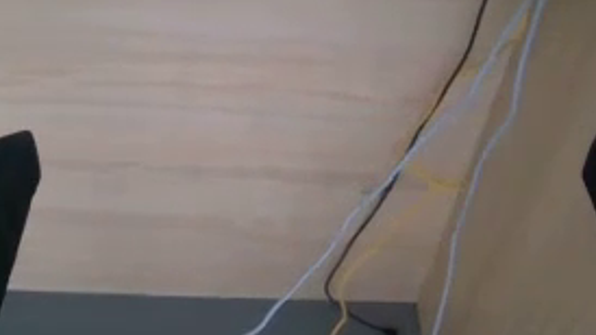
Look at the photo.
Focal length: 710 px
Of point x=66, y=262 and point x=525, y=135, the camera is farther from point x=66, y=262.
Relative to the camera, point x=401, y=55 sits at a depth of 0.919 metres.
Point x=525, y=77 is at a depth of 0.877 metres.
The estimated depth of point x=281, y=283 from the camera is 1.234 metres.
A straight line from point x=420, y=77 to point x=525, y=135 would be 0.153 metres long.
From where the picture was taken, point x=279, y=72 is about 0.934 metres away.
